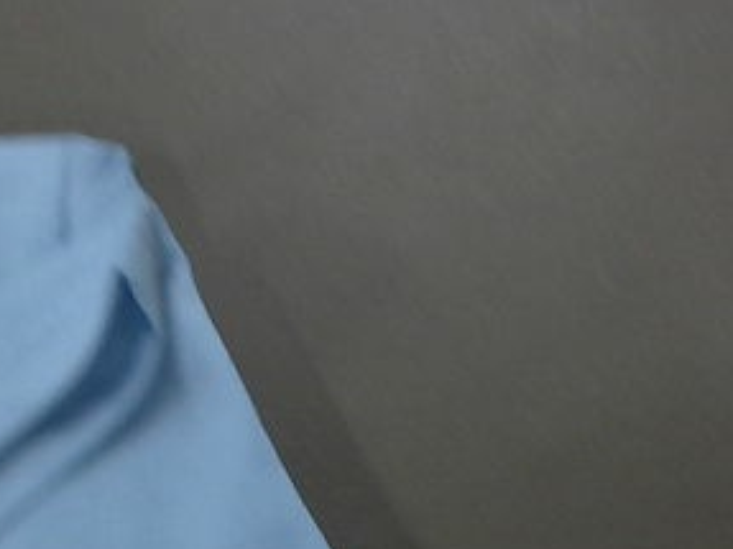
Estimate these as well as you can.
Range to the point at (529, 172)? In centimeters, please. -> 24.5 cm
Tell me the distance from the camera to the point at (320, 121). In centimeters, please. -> 25.4 cm
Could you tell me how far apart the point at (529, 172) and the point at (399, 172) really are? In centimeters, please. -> 2.7 cm
